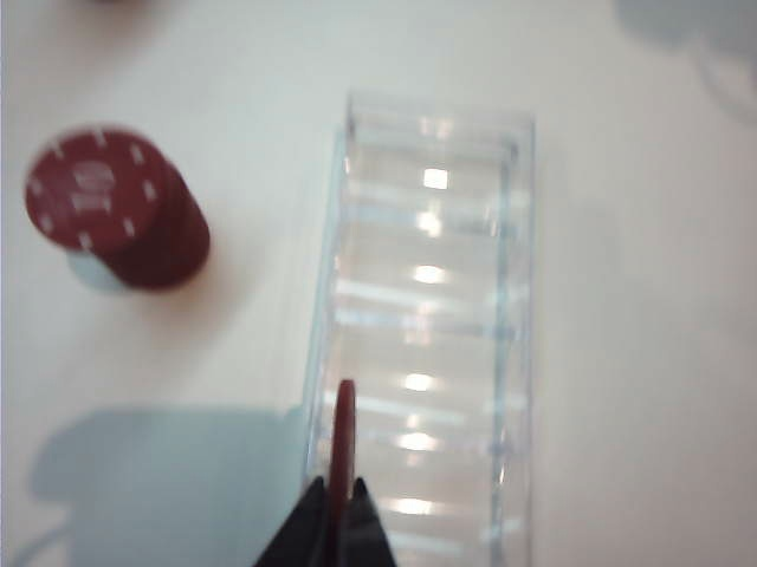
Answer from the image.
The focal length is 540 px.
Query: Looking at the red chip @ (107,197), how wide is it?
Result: 3.7 cm or so.
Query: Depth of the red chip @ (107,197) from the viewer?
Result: Looks like 15.9 cm.
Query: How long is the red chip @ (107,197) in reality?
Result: Approximately 6.3 cm.
